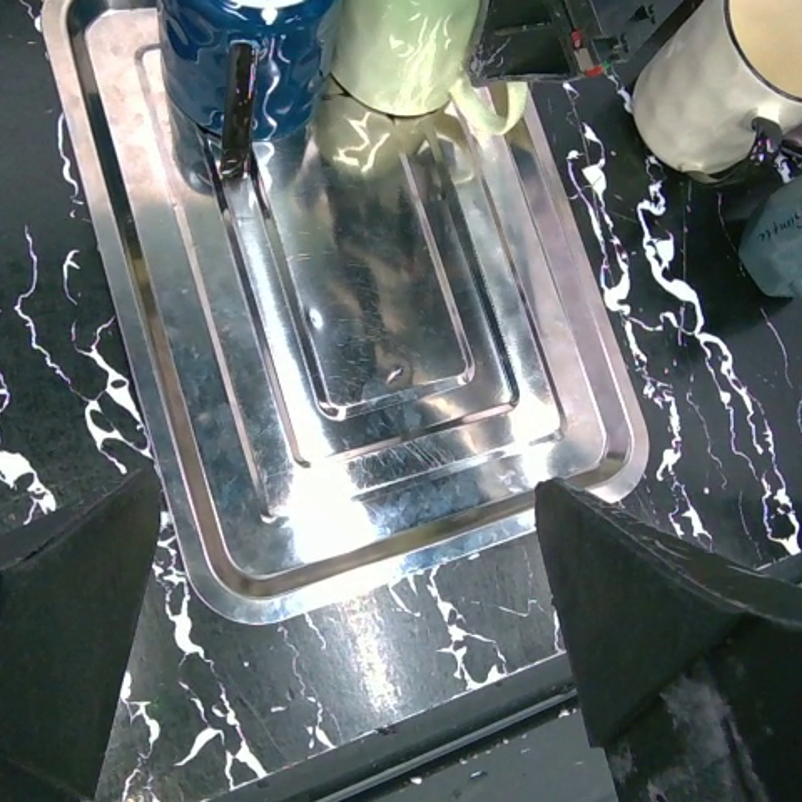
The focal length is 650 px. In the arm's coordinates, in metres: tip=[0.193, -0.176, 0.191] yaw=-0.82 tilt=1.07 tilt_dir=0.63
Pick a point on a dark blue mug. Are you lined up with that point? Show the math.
Dark blue mug: pixel (241, 50)
Spot straight below the gripper: (271, 512)
Error right in the image ≈ -0.029 m
Error up in the image ≈ 0.192 m
Image right, in the arm's axes = (cos(yaw), sin(yaw)) = (cos(-0.82), sin(-0.82)) = (0.682, -0.731)
Image up, in the arm's axes = (-sin(yaw), cos(yaw)) = (0.731, 0.682)
Move = error right · image right + error up · image up = -0.029 · (0.682, -0.731) + 0.192 · (0.731, 0.682) = (0.121, 0.152) m
New position = tip + move = (0.193, -0.176) + (0.121, 0.152) = (0.314, -0.024) m
Length of the move = √(0.121² + 0.152²) = 0.194 m
Lined up (within 0.02 m)? 0.194 ≥ 0.02, so no
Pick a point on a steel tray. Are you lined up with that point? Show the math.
Steel tray: pixel (375, 335)
Spot straight below the gripper: (271, 512)
Error right in the image ≈ 0.051 m
Error up in the image ≈ 0.094 m
Image right, in the arm's axes = (cos(yaw), sin(yaw)) = (cos(-0.82), sin(-0.82)) = (0.682, -0.731)
Image up, in the arm's axes = (-sin(yaw), cos(yaw)) = (0.731, 0.682)
Move = error right · image right + error up · image up = 0.051 · (0.682, -0.731) + 0.094 · (0.731, 0.682) = (0.103, 0.027) m
New position = tip + move = (0.193, -0.176) + (0.103, 0.027) = (0.296, -0.149) m
Length of the move = √(0.103² + 0.027²) = 0.106 m
Lined up (within 0.02 m)? 0.106 ≥ 0.02, so no
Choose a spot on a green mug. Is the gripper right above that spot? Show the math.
Green mug: pixel (408, 50)
Spot straight below the gripper: (271, 512)
Error right in the image ≈ 0.054 m
Error up in the image ≈ 0.230 m
Image right, in the arm's axes = (cos(yaw), sin(yaw)) = (cos(-0.82), sin(-0.82)) = (0.682, -0.731)
Image up, in the arm's axes = (-sin(yaw), cos(yaw)) = (0.731, 0.682)
Move = error right · image right + error up · image up = 0.054 · (0.682, -0.731) + 0.230 · (0.731, 0.682) = (0.205, 0.117) m
New position = tip + move = (0.193, -0.176) + (0.205, 0.117) = (0.398, -0.059) m
Length of the move = √(0.205² + 0.117²) = 0.236 m
Lined up (within 0.02 m)? 0.236 ≥ 0.02, so no
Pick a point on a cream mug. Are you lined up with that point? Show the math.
Cream mug: pixel (751, 76)
Spot straight below the gripper: (271, 512)
Error right in the image ≈ 0.224 m
Error up in the image ≈ 0.221 m
Image right, in the arm's axes = (cos(yaw), sin(yaw)) = (cos(-0.82), sin(-0.82)) = (0.682, -0.731)
Image up, in the arm's axes = (-sin(yaw), cos(yaw)) = (0.731, 0.682)
Move = error right · image right + error up · image up = 0.224 · (0.682, -0.731) + 0.221 · (0.731, 0.682) = (0.314, -0.013) m
New position = tip + move = (0.193, -0.176) + (0.314, -0.013) = (0.507, -0.189) m
Length of the move = √(0.314² + (-0.013)²) = 0.314 m
Lined up (within 0.02 m)? 0.314 ≥ 0.02, so no
